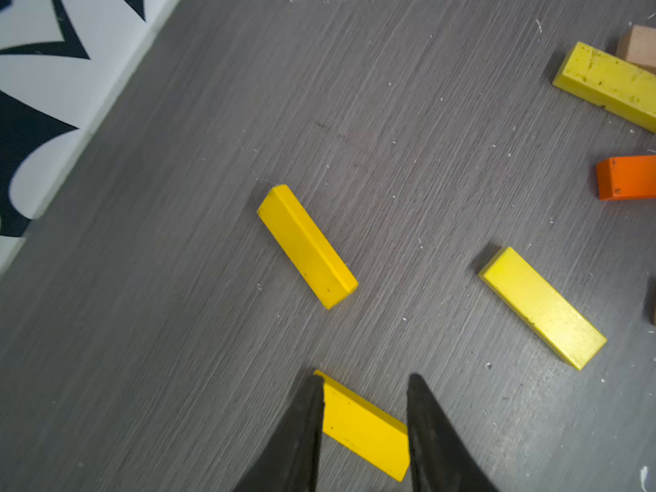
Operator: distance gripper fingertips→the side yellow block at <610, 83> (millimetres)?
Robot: Approximately 277 mm
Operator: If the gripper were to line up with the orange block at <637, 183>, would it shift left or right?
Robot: Right
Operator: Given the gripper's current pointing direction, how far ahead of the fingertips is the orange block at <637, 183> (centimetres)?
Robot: Approximately 13.3 cm
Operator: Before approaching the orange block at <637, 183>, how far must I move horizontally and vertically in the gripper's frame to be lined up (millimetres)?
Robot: Right by 204 mm; up by 30 mm
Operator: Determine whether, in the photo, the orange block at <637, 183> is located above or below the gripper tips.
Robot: Above
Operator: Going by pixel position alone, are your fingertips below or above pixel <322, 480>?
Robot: Above
